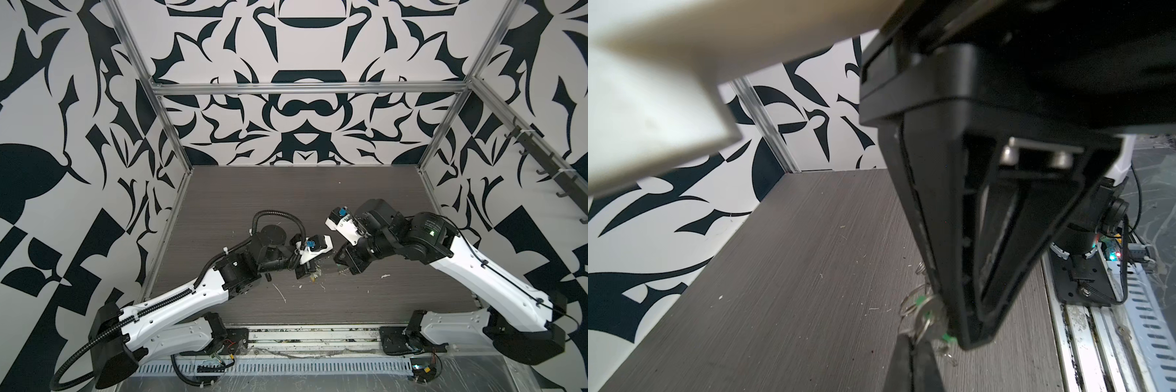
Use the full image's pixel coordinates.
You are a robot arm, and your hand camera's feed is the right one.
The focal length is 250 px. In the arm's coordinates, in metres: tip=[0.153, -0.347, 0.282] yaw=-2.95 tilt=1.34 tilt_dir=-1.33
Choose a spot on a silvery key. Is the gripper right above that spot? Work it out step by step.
Silvery key: at (932, 305)
Going straight down, the gripper lands at: (908, 351)
Gap right in the image ≈ 0.012 m
Gap up in the image ≈ 0.006 m
Image right, in the arm's axes = (cos(yaw), sin(yaw)) = (cos(-2.95), sin(-2.95)) = (-0.982, -0.190)
Image up, in the arm's axes = (-sin(yaw), cos(yaw)) = (0.190, -0.982)
Move = gap right × image right + gap up × image up = 0.012 × (-0.982, -0.190) + 0.006 × (0.190, -0.982) = (-0.011, -0.008) m
New position = tip + move = (0.153, -0.347) + (-0.011, -0.008) = (0.142, -0.355) m
Distance to move = √((-0.011)² + (-0.008)²) = 0.014 m
Lined up (within 0.02 m)? 0.014 < 0.02, so yes
